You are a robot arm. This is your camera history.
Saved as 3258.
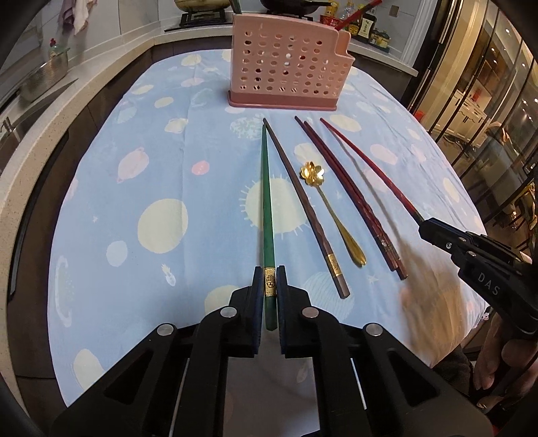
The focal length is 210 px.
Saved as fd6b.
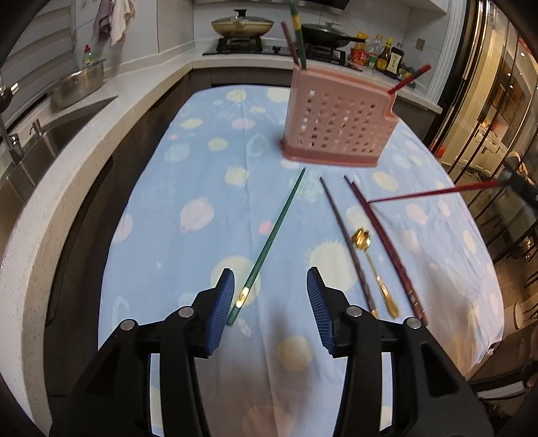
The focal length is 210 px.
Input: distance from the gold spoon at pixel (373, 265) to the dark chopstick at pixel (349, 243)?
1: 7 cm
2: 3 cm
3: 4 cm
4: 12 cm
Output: 3
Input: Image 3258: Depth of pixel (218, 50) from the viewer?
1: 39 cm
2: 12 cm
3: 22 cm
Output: 1
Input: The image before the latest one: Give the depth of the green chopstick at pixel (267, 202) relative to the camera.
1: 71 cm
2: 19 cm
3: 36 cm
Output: 2
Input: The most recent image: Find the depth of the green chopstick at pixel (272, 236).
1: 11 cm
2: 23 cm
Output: 2
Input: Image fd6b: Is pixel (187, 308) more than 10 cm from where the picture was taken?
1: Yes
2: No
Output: 2
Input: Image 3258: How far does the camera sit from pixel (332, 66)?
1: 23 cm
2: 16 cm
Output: 1
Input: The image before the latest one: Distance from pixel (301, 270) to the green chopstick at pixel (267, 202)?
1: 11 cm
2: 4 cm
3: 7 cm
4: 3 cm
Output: 3
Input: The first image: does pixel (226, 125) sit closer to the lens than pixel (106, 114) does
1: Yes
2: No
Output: 1
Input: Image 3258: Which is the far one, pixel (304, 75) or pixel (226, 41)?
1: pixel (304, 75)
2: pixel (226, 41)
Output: 2
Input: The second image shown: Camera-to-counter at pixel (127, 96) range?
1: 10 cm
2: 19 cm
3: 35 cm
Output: 3
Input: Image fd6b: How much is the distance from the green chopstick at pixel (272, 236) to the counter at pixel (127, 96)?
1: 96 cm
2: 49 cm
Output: 2
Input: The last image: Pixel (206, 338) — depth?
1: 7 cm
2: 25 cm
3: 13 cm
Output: 1
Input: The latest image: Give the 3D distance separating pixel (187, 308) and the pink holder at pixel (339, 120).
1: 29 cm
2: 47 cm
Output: 1
